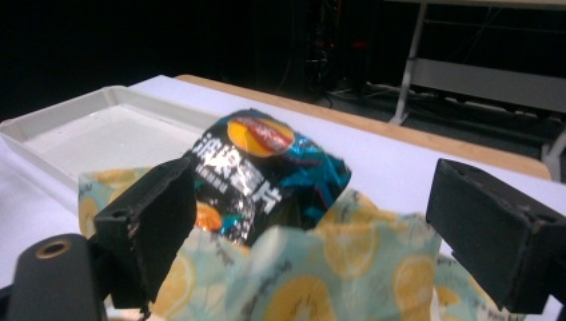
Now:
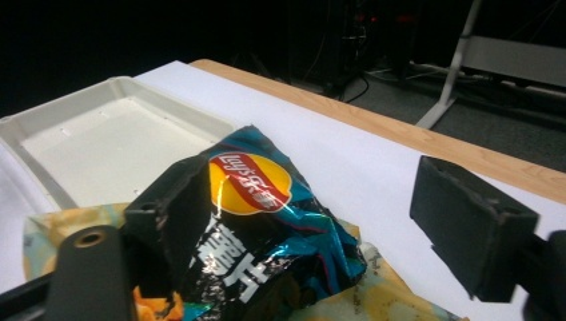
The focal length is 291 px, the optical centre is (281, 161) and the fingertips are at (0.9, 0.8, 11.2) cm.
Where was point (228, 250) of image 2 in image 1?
[252, 178]
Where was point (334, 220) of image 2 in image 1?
[327, 153]
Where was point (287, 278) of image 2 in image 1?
[294, 201]
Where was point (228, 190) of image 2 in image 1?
[249, 138]
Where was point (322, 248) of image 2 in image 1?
[317, 179]
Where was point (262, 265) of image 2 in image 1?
[276, 189]
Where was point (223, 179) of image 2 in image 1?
[244, 131]
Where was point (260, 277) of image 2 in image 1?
[276, 197]
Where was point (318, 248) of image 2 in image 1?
[314, 180]
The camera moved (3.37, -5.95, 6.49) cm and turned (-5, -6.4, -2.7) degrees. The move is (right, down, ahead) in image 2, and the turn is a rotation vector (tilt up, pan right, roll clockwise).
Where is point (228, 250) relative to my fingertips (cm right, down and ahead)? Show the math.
Same point in image 1: (252, 178)
Lens distortion: small
Without the rotation = (252, 178) rotated by (5, 6.4, 2.7) degrees = (284, 152)
Parallax in y = 152 − 250 = -98 px
Pixels from centre = 152 − 161 = -9 px
Depth = (focal length × move down − pixels from centre × move ahead) / parallax = (291 × (-5.95) − (-9) × 6.49) / (-98) = (-1731.45 − (-58.41)) / (-98) = -1673.04 / (-98) = 17.1 cm
Right of the camera = (x − centre x) × depth / focal length = (228 − 281) × 17.1 / 291 = -3.1 cm
Down from the camera = (y − centre y) × depth / focal length = (250 − 161) × 17.1 / 291 = 5.2 cm
Offset = (right, down, depth) − fingertips = (-3.1, 5.2, 17.1) − (0.9, 0.8, 11.2) = (-4.0, 4.4, 5.9) cm
Between the fingers? no
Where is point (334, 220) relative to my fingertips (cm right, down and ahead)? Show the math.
Same point in image 1: (327, 153)
Lens distortion: small
Without the rotation = (327, 153) rotated by (5, 6.4, 2.7) degrees = (362, 130)
Parallax in y = 130 − 220 = -90 px
Pixels from centre = 130 − 161 = -31 px
Depth = (focal length × move down − pixels from centre × move ahead) / parallax = (291 × (-5.95) − (-31) × 6.49) / (-90) = (-1731.45 − (-201.19)) / (-90) = -1530.26 / (-90) = 17.0 cm
Right of the camera = (x − centre x) × depth / focal length = (334 − 281) × 17.0 / 291 = 3.1 cm
Down from the camera = (y − centre y) × depth / focal length = (220 − 161) × 17.0 / 291 = 3.4 cm
Offset = (right, down, depth) − fingertips = (3.1, 3.4, 17.0) − (0.9, 0.8, 11.2) = (2.2, 2.6, 5.8) cm
Between the fingers? no
